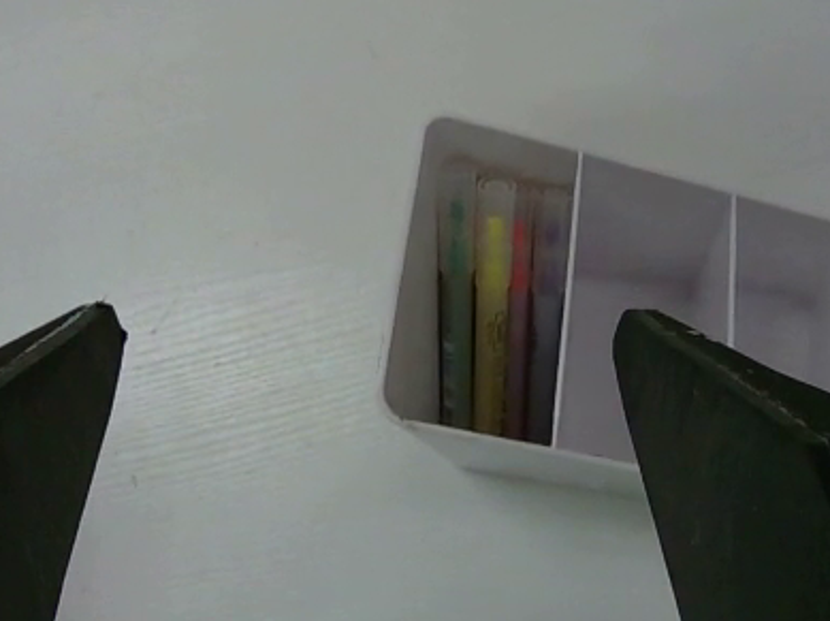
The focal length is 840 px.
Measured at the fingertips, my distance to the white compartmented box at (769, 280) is 23.9 centimetres.
